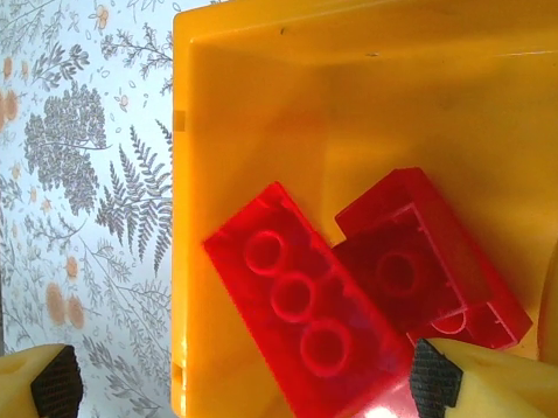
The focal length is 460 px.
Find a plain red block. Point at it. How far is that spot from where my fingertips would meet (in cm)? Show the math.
Where the fingertips would meet: pixel (246, 362), depth: about 9.3 cm
Plain red block: pixel (334, 353), depth: about 12.3 cm
Ahead = object depth - fingertip depth = 12.3 - 9.3 = 3.0 cm
Right of the fingertips: about 2.4 cm
Down from the fingertips: about 0.9 cm
Distance = sqrt(ahead^2 + right^2 + down^2) = sqrt(3.0^2 + 2.4^2 + 0.9^2) = 3.9 cm
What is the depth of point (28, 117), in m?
0.431
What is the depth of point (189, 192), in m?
0.152
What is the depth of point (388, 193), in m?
0.158
